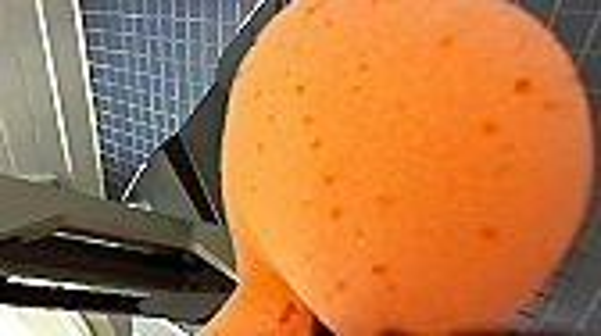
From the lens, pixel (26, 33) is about 0.914 metres away.
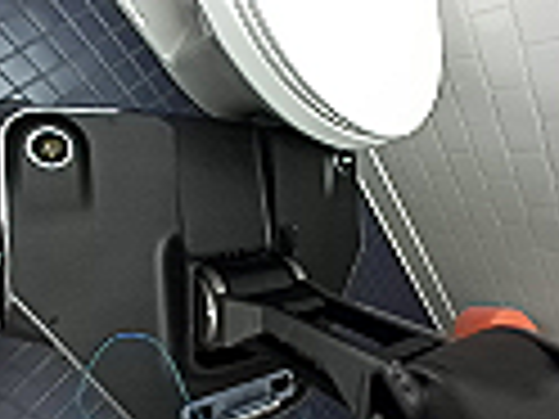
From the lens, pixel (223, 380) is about 0.689 metres away.
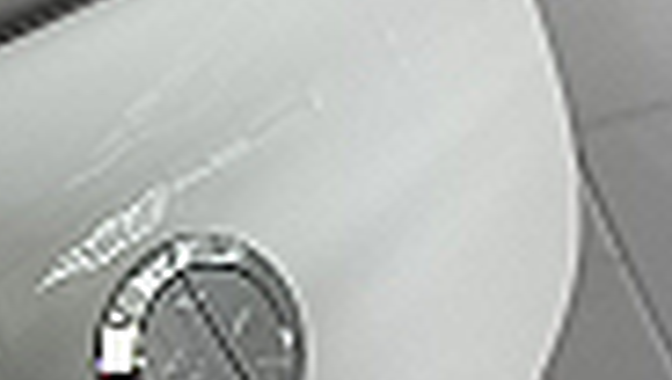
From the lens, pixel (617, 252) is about 0.380 metres away.
